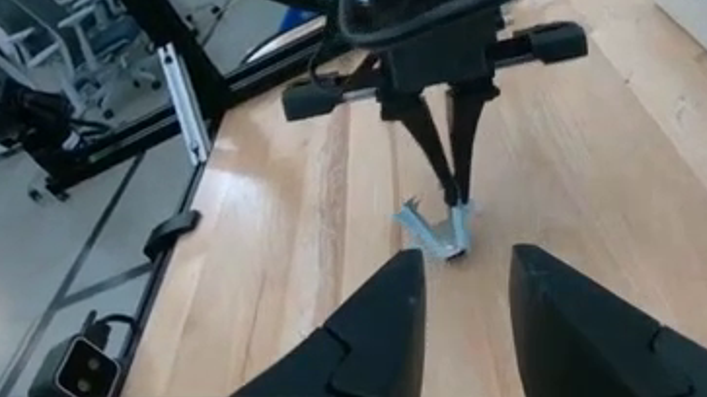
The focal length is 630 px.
Where along the depth axis is the point at column 104, row 384, counting from the camera? Approximately 465 mm
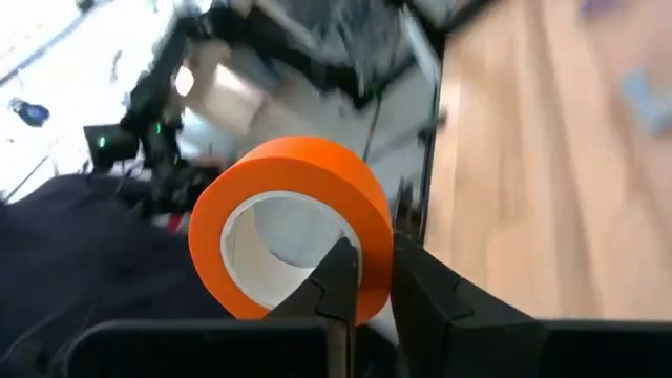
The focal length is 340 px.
Where along the depth axis is the point at column 434, row 197, counting from the camera? Approximately 467 mm
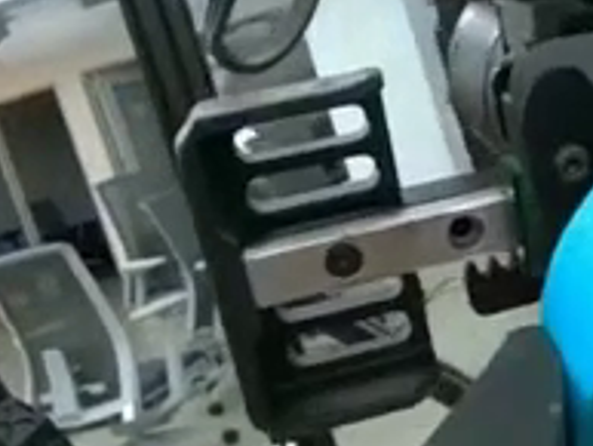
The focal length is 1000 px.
Where along the depth axis is the point at column 526, row 99, counting from the camera? Approximately 148 mm
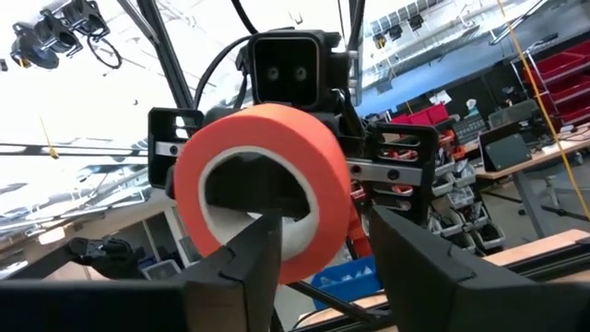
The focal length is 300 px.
Where along the depth axis is the point at column 68, row 53, counting from the camera? Approximately 2440 mm
